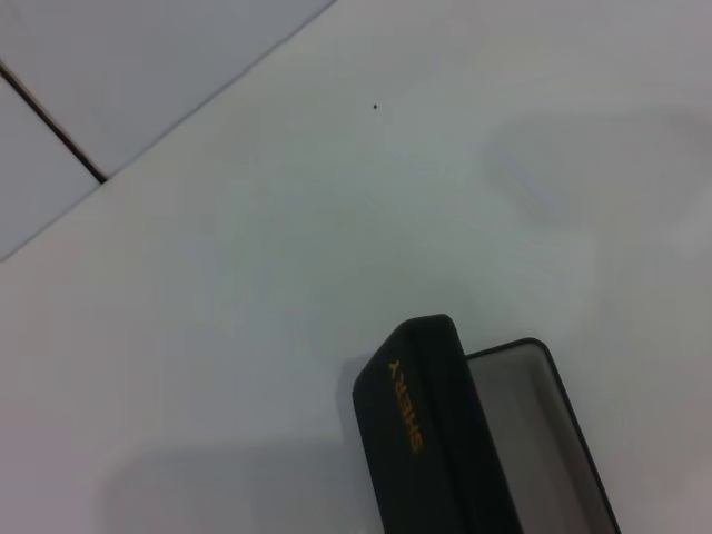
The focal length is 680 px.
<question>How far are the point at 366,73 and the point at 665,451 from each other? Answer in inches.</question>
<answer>8.8</answer>
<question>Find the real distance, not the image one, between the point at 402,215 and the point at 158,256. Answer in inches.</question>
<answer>4.6</answer>
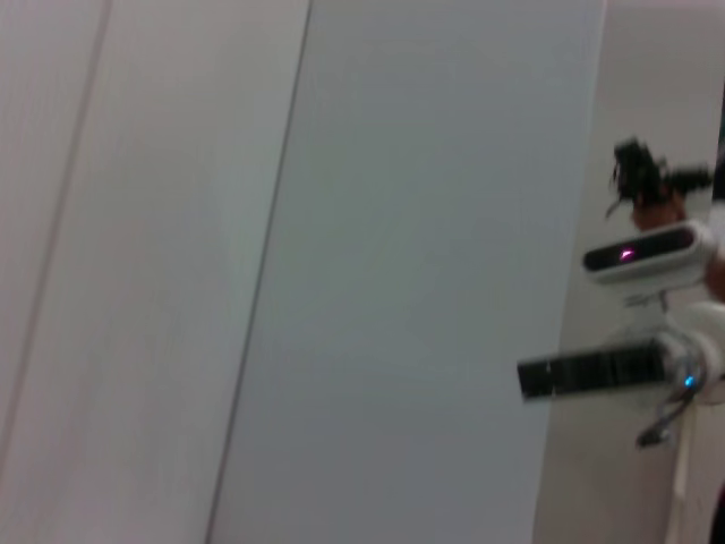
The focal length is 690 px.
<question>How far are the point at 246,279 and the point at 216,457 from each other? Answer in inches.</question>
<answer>8.9</answer>
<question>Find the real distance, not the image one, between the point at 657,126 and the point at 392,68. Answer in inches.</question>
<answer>46.1</answer>
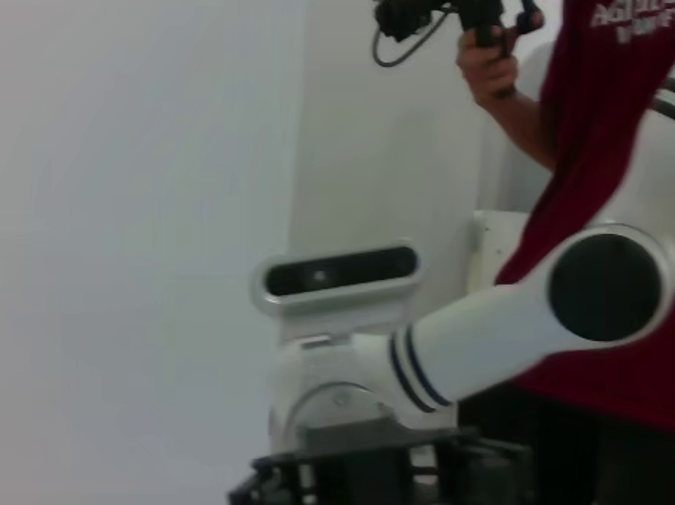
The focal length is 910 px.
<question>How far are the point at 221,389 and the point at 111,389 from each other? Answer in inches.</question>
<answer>4.2</answer>
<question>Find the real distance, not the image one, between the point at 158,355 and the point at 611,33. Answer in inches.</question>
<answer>26.0</answer>
